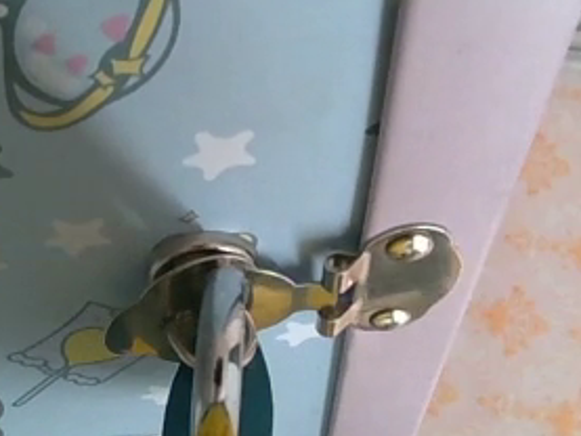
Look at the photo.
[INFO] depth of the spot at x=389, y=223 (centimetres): 8
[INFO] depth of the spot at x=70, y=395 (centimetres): 11
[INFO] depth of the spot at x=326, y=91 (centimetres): 7
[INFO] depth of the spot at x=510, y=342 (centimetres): 71
